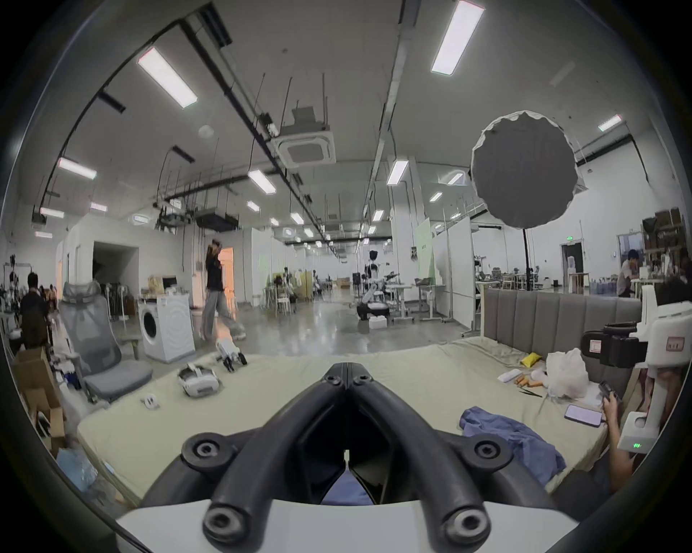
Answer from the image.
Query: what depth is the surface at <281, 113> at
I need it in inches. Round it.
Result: 155in from the camera.
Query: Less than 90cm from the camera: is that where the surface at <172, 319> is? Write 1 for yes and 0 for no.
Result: 0
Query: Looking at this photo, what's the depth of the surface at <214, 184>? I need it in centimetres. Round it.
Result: It's 452cm away.
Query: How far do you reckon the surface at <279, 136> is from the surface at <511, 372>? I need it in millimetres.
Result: Just about 3907mm.
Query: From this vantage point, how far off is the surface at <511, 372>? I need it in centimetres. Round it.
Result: It's 67cm away.
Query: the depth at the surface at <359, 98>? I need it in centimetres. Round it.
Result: Approximately 364cm.
